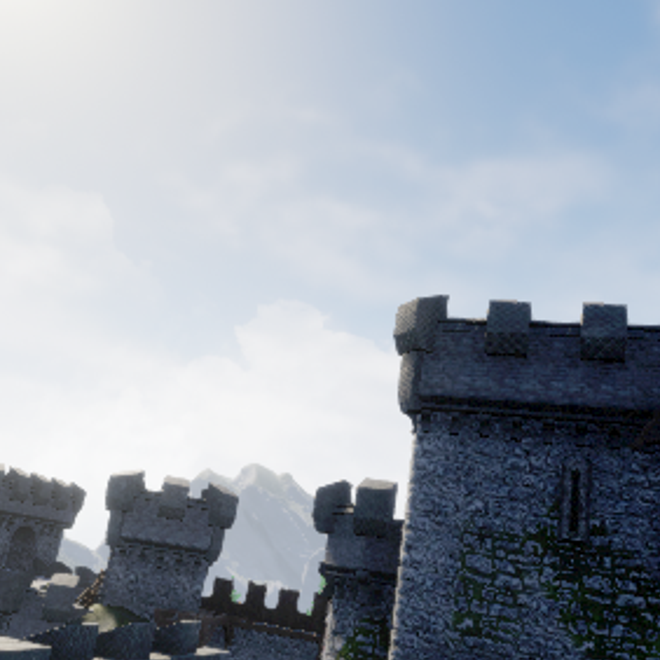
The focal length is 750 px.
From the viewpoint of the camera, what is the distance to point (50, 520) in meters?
57.9

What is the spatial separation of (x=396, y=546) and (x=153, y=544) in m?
16.3

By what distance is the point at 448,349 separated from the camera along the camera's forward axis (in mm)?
26026

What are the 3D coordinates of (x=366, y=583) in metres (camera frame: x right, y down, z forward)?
(1.38, 9.91, 28.88)

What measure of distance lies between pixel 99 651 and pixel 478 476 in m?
12.7

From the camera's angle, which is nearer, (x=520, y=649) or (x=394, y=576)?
(x=520, y=649)

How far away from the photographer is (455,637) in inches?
913

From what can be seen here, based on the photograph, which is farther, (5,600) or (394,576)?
(5,600)

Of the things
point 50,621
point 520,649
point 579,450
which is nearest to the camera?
point 520,649

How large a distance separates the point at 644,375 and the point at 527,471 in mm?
4765

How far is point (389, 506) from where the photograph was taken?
1148 inches

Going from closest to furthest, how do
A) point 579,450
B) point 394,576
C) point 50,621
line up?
1. point 579,450
2. point 394,576
3. point 50,621

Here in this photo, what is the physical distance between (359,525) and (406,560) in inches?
193

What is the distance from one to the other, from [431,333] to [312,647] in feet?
68.7

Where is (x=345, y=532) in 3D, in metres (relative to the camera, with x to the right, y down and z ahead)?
(0.60, 8.45, 30.85)

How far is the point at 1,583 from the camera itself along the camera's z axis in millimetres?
51172

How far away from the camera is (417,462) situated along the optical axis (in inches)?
1004

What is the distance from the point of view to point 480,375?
83.3ft

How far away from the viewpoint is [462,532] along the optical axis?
24.2m

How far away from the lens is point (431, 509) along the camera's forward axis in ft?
81.1

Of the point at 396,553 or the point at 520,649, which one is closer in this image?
the point at 520,649

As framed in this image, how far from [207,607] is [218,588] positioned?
1202 millimetres

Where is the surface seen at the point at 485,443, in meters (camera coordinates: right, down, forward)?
(5.15, 3.84, 24.98)
